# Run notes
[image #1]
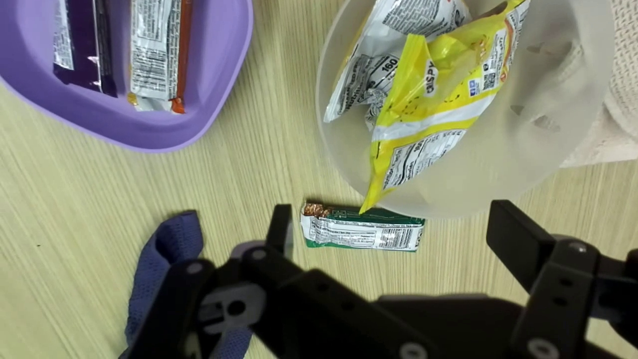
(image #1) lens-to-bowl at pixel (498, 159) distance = 33 cm.
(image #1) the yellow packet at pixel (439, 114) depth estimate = 22 cm.
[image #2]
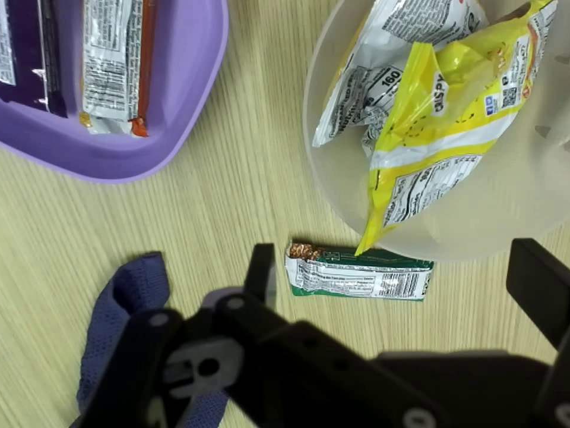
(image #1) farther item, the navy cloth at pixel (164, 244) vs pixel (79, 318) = Pixel (79, 318).
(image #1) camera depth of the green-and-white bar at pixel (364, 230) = 37 cm.
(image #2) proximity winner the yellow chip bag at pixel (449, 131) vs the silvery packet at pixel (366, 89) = The yellow chip bag.
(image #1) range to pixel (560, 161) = 28 cm.
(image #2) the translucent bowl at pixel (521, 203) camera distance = 31 cm.
